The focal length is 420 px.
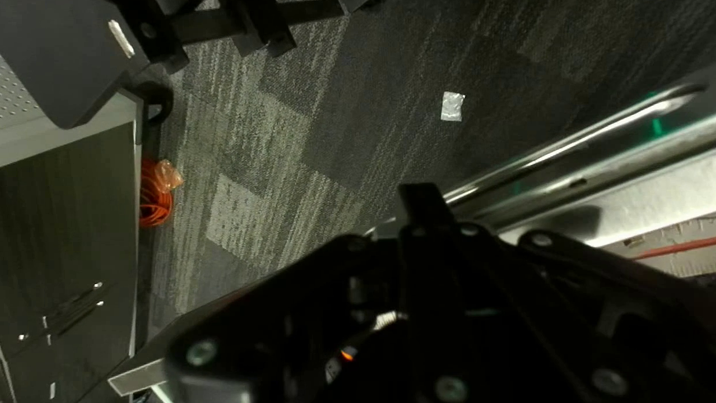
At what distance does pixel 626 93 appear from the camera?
866mm

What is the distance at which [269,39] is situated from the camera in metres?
0.42

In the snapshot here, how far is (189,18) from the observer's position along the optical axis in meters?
0.35

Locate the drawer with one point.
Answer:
[673, 194]

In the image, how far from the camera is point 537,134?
0.97m
